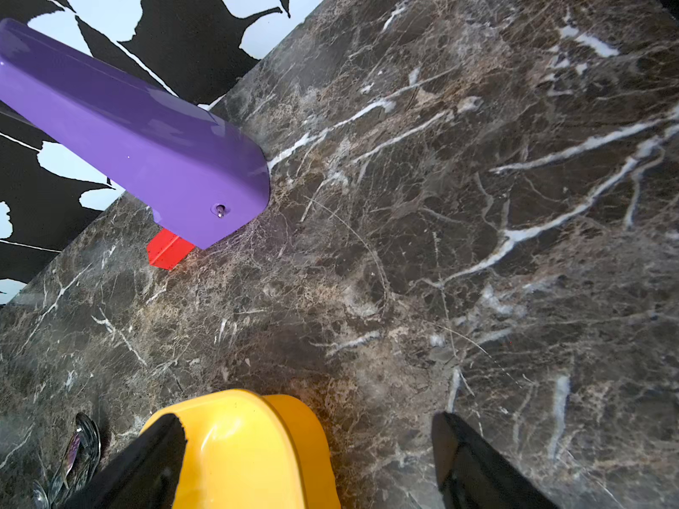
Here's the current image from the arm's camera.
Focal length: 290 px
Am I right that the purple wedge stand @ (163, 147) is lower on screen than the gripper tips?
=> no
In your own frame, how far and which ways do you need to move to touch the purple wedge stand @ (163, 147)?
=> 4.4in left, 2.5in up, 6.8in forward
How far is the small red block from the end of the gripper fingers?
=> 11.6in
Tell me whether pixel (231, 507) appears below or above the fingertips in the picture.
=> below
